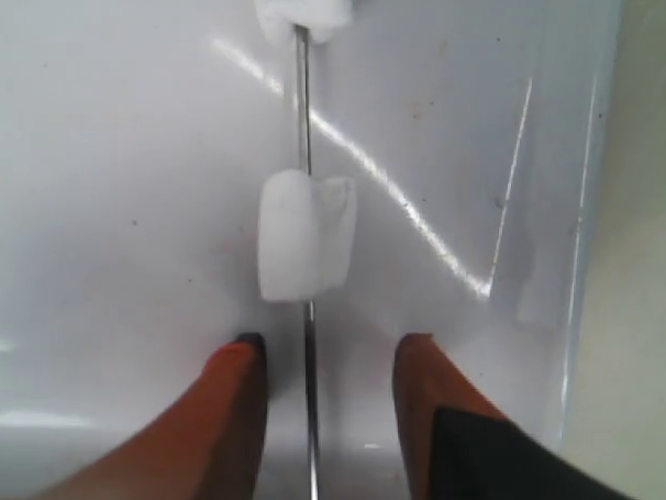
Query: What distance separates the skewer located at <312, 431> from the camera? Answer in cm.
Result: Around 13.2 centimetres.
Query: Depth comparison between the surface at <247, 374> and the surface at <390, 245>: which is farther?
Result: The surface at <390, 245>.
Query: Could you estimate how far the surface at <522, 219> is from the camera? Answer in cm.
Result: Around 14.3 centimetres.
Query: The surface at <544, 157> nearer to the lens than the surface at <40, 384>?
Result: No.
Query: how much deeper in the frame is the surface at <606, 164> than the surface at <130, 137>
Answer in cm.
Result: Around 3.2 centimetres.
